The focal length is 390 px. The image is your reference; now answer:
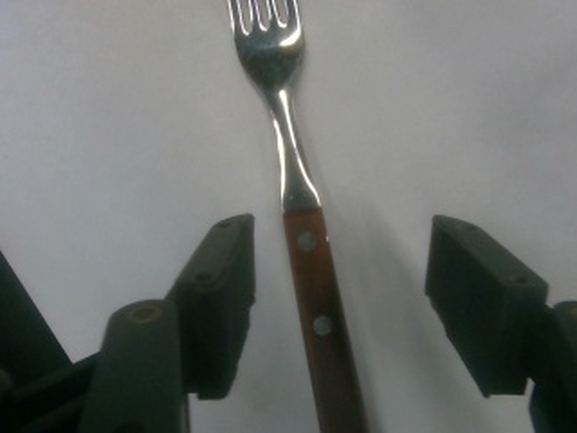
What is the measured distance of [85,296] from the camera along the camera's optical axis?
146mm

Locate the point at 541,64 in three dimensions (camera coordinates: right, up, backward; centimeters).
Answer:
(8.5, 5.1, -12.7)

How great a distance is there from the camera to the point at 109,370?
55mm

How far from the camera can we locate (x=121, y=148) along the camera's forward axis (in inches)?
5.71

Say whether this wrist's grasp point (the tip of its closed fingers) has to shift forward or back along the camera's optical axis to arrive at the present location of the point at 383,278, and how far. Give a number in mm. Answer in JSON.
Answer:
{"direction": "forward", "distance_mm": 21}

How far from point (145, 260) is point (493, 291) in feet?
0.377

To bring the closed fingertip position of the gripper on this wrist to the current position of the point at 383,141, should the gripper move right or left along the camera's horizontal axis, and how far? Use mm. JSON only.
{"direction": "right", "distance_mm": 19}

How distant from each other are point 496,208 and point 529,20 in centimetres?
6.4

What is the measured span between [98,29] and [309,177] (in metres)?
0.096

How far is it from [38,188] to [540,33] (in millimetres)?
186

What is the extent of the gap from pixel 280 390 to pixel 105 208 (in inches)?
3.56

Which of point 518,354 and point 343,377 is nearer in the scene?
point 518,354

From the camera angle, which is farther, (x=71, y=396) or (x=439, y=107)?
(x=439, y=107)

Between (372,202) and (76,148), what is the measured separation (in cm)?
10.9

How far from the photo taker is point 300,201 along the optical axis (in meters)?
0.131

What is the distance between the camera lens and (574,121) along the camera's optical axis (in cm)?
12.5

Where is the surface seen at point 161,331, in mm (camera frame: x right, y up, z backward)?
(-20, -18, -63)

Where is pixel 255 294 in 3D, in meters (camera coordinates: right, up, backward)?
(-0.011, -0.026, -0.132)

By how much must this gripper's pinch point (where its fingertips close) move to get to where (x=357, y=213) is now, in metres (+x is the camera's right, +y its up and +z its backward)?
(0.010, 0.008, -0.022)

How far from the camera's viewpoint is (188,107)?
0.467ft

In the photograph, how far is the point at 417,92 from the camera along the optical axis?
0.434 ft

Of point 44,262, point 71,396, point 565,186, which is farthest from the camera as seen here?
point 44,262

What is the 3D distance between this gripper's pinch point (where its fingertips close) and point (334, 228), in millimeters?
23

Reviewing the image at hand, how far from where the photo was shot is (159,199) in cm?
14.3

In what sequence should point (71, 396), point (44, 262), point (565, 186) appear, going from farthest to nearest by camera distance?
point (44, 262) > point (565, 186) > point (71, 396)

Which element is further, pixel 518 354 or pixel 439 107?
pixel 439 107

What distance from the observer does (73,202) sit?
0.147m
